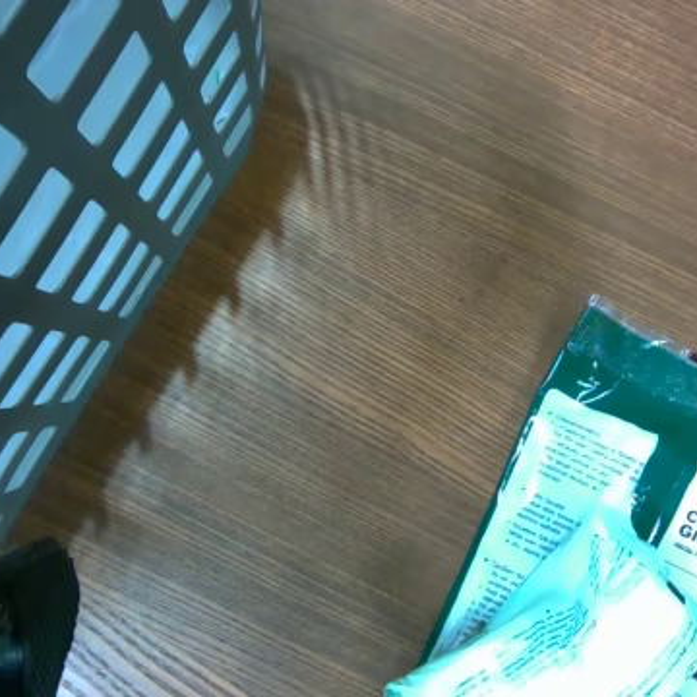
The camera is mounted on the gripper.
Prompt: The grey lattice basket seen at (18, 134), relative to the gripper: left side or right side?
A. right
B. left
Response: B.

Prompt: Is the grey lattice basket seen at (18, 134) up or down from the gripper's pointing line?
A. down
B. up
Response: B.

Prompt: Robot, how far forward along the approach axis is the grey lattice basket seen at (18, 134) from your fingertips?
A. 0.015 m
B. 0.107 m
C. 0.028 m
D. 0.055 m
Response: D.

